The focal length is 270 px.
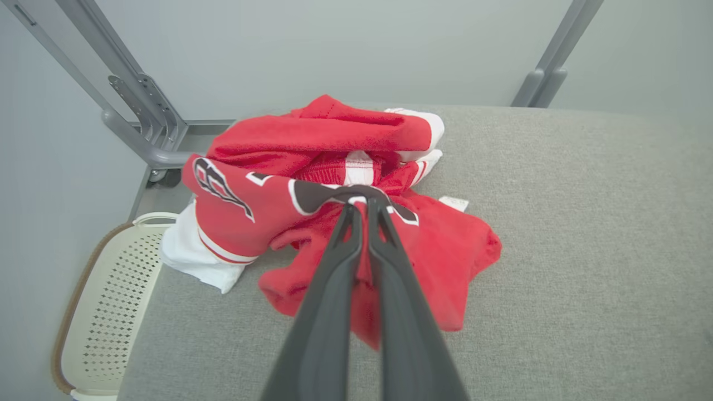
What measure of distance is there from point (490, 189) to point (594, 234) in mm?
105

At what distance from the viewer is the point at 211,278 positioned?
25.5cm

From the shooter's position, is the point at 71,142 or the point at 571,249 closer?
the point at 571,249

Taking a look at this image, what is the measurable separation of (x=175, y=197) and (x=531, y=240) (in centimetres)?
78.1

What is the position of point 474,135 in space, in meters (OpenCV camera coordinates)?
(0.147, -0.070, 0.336)

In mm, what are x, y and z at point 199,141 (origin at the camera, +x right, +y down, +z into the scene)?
(-455, -147, 782)

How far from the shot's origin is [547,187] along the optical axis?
0.952 feet

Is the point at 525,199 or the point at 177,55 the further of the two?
the point at 177,55

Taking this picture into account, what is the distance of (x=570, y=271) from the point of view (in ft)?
0.796

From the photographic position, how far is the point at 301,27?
0.547 meters

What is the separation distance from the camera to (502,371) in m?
0.208

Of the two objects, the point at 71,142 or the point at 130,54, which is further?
the point at 130,54

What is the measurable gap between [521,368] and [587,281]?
10.2 cm

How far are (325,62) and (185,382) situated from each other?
1.999 feet

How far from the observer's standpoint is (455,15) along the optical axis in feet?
1.797

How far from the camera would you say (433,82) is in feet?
2.229

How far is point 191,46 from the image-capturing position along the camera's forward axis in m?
0.560
